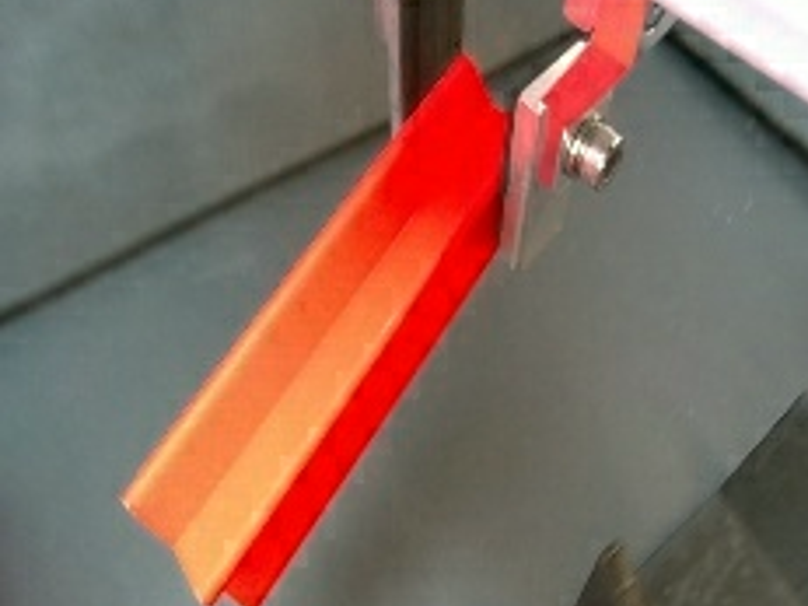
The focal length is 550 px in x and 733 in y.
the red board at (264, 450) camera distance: 0.119 meters
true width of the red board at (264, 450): 0.036 meters
